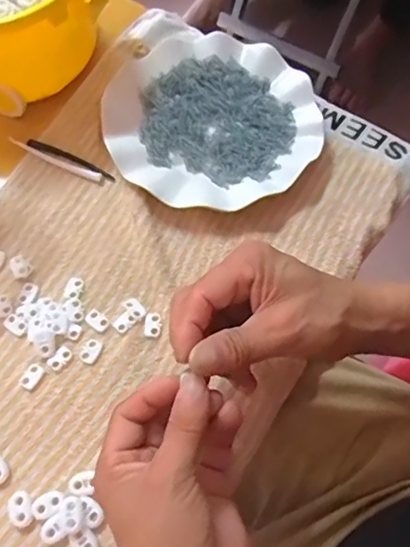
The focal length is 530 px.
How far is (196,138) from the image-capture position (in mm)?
473

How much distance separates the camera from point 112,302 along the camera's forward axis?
41.3 centimetres

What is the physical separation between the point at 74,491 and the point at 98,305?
0.14m

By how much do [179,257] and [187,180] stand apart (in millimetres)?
69

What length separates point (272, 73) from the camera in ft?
1.62

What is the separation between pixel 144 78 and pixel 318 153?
17.4cm

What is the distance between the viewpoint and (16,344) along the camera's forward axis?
39.9cm

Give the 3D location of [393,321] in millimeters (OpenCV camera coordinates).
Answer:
(117, 30, 333)

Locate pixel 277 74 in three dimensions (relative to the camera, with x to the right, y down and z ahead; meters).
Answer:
(0.065, -0.179, 0.493)

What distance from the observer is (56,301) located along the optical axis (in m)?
0.41

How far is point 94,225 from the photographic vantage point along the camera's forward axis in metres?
0.45

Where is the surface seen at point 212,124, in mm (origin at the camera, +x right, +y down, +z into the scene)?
(6, -131, 479)

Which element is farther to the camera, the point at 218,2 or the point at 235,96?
the point at 218,2

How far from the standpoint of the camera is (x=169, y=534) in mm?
264

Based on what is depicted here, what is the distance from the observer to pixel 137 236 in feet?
1.44

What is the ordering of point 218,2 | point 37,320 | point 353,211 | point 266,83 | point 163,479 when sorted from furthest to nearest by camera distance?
point 218,2 → point 266,83 → point 353,211 → point 37,320 → point 163,479

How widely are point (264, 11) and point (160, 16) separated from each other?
2.924ft

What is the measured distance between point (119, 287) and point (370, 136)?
26.2 centimetres

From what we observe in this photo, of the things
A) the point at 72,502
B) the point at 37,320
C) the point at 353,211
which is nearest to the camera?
the point at 72,502

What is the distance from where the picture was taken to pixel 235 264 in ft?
1.03

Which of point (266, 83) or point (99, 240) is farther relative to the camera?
point (266, 83)

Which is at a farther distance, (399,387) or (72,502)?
(399,387)

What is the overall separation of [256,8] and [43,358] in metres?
1.19
